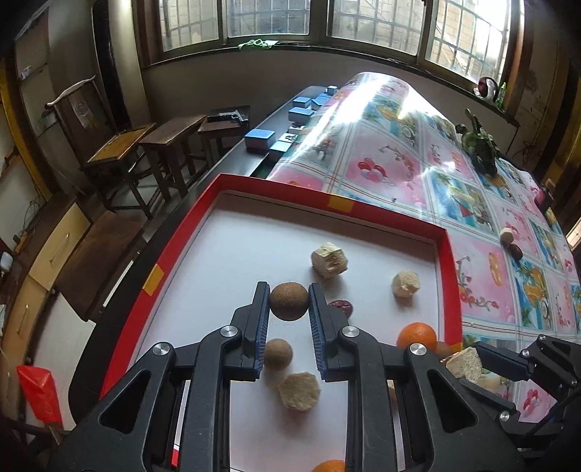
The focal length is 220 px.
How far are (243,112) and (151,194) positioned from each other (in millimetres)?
861

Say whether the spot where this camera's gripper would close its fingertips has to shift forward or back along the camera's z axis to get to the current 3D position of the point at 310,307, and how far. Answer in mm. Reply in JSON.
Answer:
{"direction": "back", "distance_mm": 25}

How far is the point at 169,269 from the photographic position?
0.586 feet

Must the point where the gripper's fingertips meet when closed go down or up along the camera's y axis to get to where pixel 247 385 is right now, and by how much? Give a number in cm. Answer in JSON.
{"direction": "down", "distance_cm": 7.3}

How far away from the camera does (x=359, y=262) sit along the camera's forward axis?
8.07 inches

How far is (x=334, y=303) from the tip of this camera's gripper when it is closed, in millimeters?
51

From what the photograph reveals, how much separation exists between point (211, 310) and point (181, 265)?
55 millimetres

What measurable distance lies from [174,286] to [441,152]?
0.526 meters

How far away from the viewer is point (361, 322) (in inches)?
6.65

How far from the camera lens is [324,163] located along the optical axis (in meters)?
0.283

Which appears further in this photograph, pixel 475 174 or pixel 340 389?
pixel 475 174

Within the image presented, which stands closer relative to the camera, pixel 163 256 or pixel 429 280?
pixel 163 256

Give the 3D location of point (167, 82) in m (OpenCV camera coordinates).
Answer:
(-0.896, -1.158, 1.193)

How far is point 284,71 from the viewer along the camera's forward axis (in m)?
1.056

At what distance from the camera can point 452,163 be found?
1.184 feet

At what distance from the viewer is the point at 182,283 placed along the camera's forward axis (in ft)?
0.598

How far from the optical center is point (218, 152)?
123.1 cm

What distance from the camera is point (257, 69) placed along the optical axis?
1071mm

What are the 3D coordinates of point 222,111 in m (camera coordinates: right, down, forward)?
(-0.395, -0.760, 1.155)

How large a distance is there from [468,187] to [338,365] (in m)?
0.428

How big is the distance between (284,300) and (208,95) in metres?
1.629

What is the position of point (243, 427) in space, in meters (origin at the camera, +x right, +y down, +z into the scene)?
(-0.032, 0.136, 0.115)

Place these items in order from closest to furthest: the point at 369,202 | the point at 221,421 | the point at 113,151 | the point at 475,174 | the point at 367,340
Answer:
1. the point at 221,421
2. the point at 367,340
3. the point at 369,202
4. the point at 475,174
5. the point at 113,151

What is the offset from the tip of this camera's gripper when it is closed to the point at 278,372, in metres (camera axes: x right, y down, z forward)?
(-0.007, 0.065, 0.013)

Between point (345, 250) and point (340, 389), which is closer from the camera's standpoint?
point (340, 389)

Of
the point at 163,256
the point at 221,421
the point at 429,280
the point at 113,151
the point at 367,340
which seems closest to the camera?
the point at 221,421

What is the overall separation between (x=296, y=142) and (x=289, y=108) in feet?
0.661
